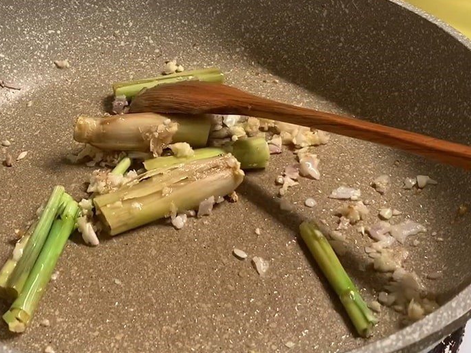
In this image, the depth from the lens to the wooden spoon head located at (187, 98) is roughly 0.478 metres.
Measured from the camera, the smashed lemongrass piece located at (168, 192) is 0.456 metres away.
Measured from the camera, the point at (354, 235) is 0.458 metres away.
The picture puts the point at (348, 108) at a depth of 0.528 metres.
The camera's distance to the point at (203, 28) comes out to 0.560 metres.
